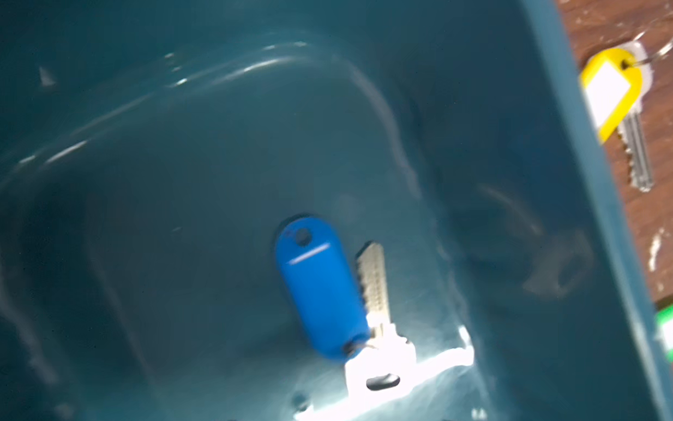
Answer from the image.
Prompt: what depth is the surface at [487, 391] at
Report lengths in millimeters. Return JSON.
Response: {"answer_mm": 138}

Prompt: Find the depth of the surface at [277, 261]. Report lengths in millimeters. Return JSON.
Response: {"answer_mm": 123}

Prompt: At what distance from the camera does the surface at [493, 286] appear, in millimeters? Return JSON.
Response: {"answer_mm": 118}

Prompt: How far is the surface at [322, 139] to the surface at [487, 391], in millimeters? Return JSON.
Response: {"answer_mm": 107}

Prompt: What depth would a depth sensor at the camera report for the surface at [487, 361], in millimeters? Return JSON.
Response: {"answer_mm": 136}

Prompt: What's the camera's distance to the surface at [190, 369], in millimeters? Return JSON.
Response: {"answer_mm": 123}

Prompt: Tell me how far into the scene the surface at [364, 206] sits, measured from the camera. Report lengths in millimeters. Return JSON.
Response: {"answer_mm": 126}

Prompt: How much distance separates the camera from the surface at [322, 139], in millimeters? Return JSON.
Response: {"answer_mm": 122}

